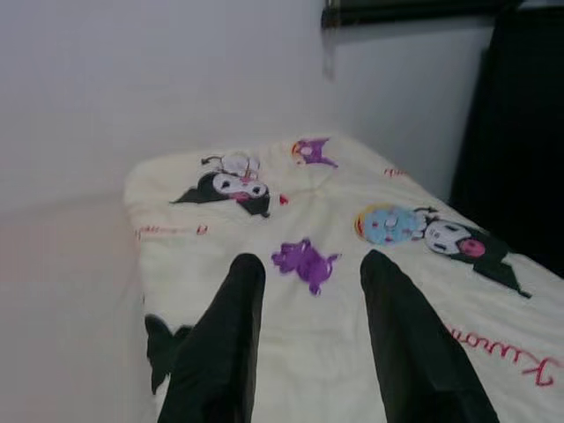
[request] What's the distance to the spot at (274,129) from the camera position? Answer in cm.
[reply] 93.7 centimetres.
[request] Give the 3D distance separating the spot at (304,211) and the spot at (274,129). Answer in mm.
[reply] 319 millimetres.
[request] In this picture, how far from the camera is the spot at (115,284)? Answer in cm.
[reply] 61.1 centimetres.
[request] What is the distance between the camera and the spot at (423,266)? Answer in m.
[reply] 0.573 metres.
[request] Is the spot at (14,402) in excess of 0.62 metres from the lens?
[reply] No.
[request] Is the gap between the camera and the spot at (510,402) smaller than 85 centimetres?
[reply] Yes.
